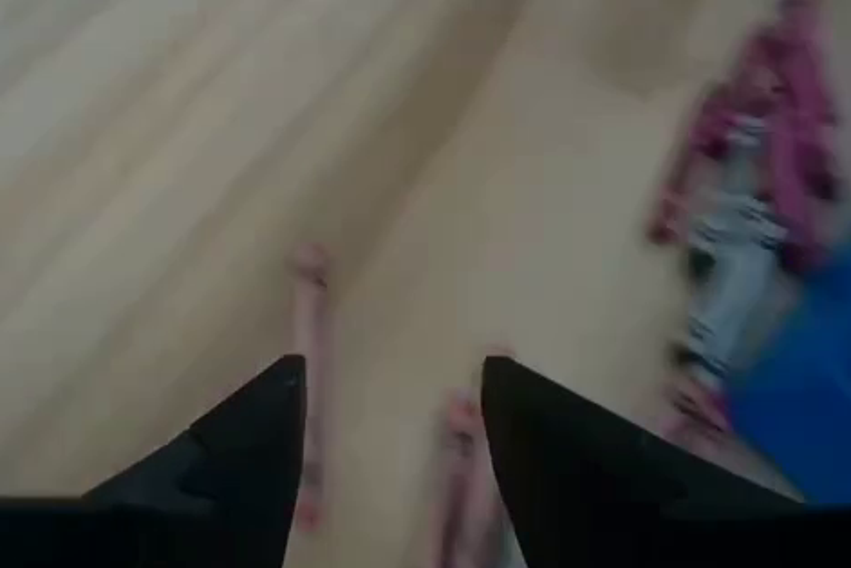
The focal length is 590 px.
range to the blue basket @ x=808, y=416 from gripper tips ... 128 mm
